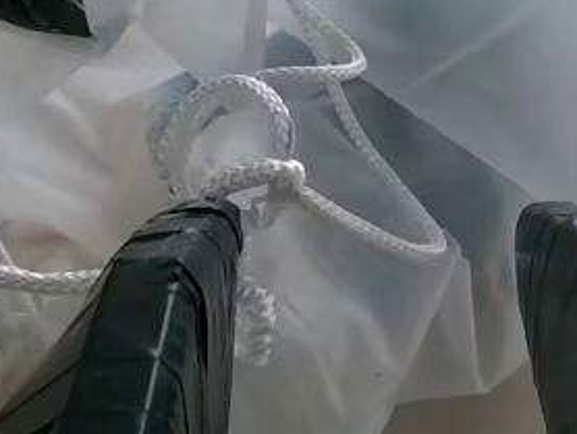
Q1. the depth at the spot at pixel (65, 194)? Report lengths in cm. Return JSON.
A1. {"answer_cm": 23.1}

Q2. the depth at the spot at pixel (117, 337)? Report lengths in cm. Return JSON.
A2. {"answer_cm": 6.7}

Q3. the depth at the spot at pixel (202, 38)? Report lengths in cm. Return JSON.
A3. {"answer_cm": 15.9}

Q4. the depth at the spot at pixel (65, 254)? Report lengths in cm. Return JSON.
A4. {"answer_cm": 23.4}

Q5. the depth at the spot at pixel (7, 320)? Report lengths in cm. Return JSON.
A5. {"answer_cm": 22.9}

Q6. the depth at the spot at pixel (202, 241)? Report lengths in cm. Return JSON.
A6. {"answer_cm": 8.4}

